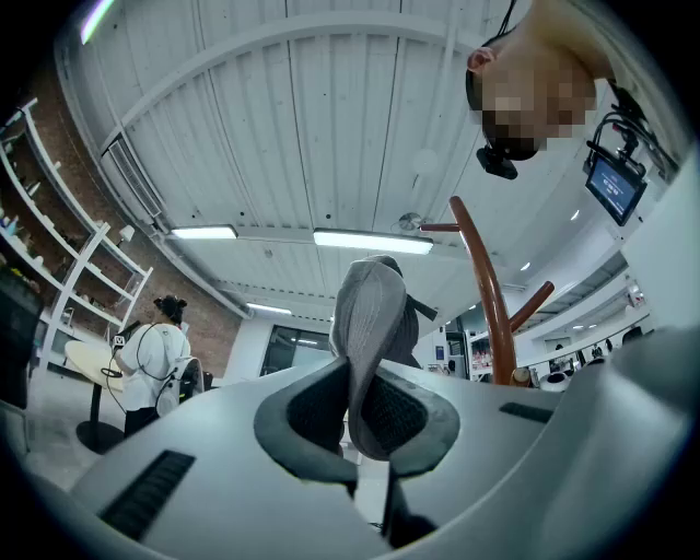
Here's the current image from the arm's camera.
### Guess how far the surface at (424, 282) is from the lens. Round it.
Roughly 107 inches.

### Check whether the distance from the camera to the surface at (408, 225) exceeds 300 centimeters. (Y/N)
N.

